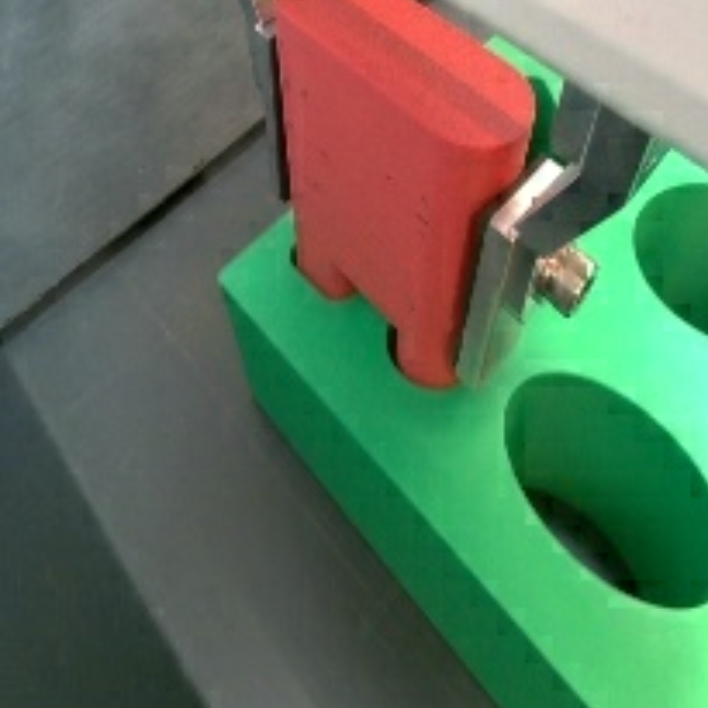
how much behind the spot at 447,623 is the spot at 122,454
2.0 inches
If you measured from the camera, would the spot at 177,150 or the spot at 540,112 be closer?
the spot at 540,112
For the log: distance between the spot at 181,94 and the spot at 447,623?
8.8 inches
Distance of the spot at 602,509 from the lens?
6.8 inches
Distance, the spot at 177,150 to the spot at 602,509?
8.8 inches
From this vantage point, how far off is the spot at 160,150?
10.4 inches
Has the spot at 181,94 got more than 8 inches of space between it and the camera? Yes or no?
yes
